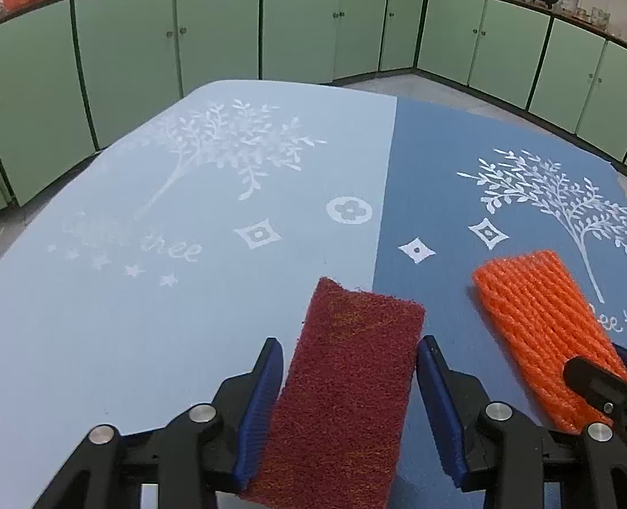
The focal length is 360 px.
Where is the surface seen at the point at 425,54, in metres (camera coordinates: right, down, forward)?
(0.786, -1.467, 2.188)

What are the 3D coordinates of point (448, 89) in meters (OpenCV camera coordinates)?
(0.907, -1.145, 2.123)

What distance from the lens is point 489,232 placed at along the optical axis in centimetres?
23.6

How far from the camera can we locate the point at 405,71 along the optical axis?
2.302 metres

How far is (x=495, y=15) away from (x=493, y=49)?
247 millimetres

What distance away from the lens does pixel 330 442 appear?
3.60 inches

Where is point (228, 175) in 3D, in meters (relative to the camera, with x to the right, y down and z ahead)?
(-0.070, -0.064, 0.278)

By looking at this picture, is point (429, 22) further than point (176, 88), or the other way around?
point (429, 22)

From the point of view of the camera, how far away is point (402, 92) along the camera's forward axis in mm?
1968

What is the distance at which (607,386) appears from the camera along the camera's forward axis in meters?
0.110

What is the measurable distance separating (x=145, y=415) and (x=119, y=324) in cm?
5.8

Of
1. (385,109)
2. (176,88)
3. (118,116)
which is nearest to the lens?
(385,109)

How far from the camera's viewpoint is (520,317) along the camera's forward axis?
6.47 inches

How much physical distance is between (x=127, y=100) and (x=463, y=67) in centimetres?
206.6

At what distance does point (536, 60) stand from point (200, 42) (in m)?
1.888

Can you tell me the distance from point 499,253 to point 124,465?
0.788ft

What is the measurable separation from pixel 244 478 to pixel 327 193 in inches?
8.76

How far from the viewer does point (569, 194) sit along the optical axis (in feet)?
0.937

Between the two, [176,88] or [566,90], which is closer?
[176,88]

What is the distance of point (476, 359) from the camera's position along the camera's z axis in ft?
0.534

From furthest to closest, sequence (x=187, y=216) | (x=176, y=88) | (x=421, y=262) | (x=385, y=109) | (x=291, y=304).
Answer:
(x=176, y=88) > (x=385, y=109) > (x=187, y=216) > (x=421, y=262) > (x=291, y=304)

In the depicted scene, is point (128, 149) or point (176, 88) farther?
point (176, 88)

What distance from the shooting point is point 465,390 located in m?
0.081
